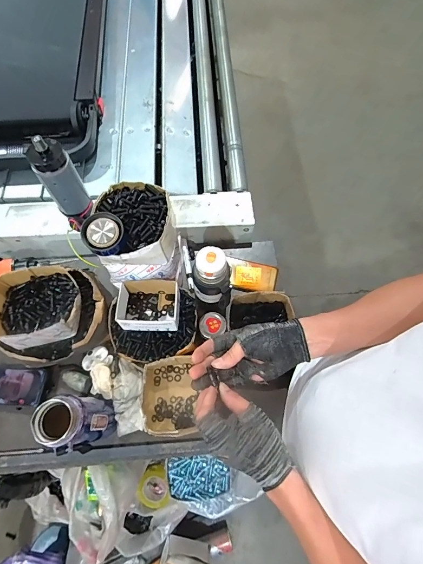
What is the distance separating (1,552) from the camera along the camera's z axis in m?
1.147

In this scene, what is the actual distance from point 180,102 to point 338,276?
106.8 centimetres

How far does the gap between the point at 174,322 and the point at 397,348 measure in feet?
1.316

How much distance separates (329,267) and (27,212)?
1.310 meters

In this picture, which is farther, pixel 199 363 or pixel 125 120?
pixel 125 120

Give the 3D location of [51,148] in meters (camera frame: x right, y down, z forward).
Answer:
(-0.312, -0.261, 0.604)

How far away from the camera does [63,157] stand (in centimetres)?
61.3

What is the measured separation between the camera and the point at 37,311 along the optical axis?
0.671m

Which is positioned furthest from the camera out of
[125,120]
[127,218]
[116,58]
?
[116,58]

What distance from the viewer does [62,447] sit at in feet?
1.595

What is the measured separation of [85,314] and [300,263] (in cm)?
113.3

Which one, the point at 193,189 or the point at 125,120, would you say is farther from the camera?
the point at 125,120

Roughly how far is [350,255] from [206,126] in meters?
1.042

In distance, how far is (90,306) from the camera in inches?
27.94

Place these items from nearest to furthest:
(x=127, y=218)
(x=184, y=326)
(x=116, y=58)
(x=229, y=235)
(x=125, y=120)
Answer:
(x=127, y=218) → (x=184, y=326) → (x=229, y=235) → (x=125, y=120) → (x=116, y=58)

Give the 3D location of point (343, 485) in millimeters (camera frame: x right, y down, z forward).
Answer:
(136, 208, 328)

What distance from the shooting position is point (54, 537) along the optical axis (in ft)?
3.680

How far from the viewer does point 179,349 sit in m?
0.665

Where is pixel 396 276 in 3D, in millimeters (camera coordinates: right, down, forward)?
(909, -28, 1549)

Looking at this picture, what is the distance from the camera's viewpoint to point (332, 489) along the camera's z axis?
34.3cm

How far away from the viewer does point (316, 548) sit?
34.9 cm

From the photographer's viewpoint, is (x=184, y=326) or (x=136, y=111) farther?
(x=136, y=111)

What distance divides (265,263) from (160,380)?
38.4cm
